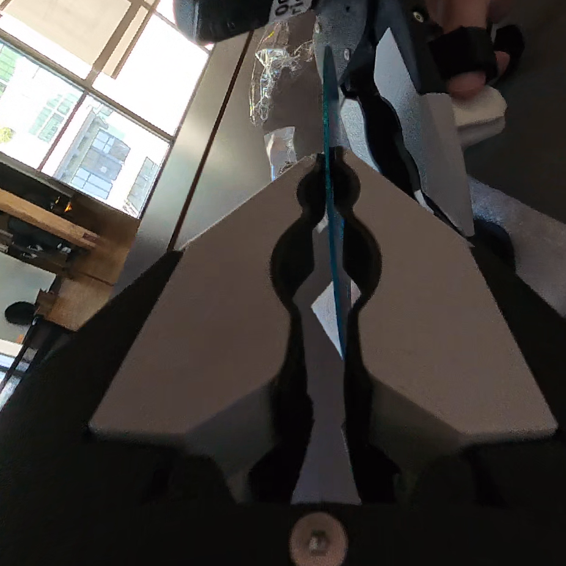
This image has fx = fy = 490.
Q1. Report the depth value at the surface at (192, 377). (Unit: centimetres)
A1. Looks like 7.7 cm.

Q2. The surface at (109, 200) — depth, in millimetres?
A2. Roughly 4139 mm.

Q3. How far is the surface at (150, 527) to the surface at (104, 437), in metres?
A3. approx 0.017 m

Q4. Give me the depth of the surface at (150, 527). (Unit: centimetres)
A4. The surface at (150, 527) sits about 5.8 cm away.

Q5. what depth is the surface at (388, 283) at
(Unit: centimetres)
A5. That's 8.7 cm.

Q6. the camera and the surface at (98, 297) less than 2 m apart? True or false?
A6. false

